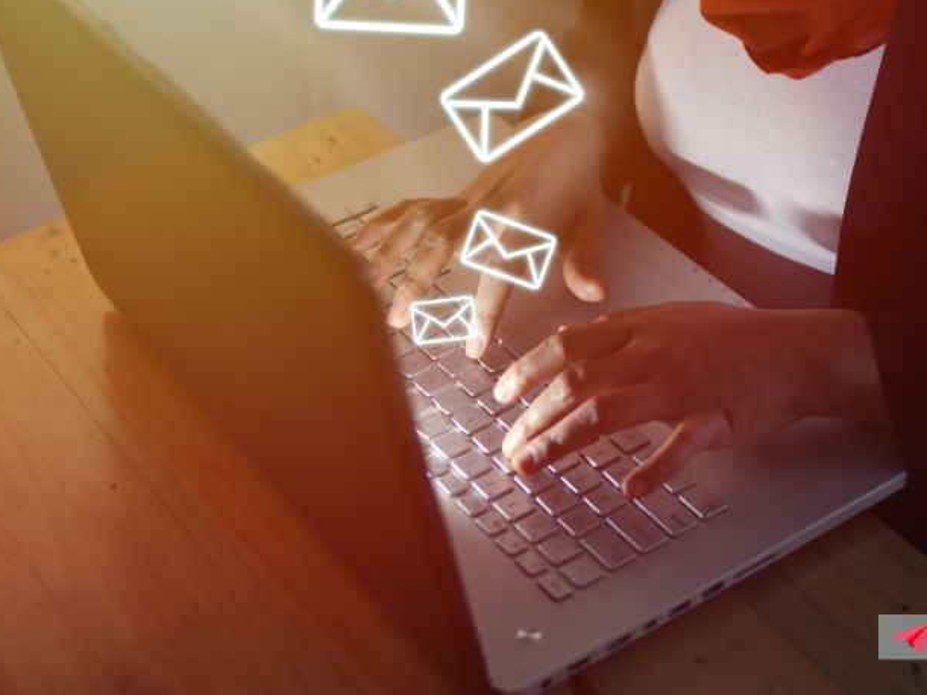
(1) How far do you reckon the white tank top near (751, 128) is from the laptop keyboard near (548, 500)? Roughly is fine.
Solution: The distance is about 37 cm.
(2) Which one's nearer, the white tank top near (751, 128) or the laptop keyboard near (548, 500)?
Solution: That's the laptop keyboard.
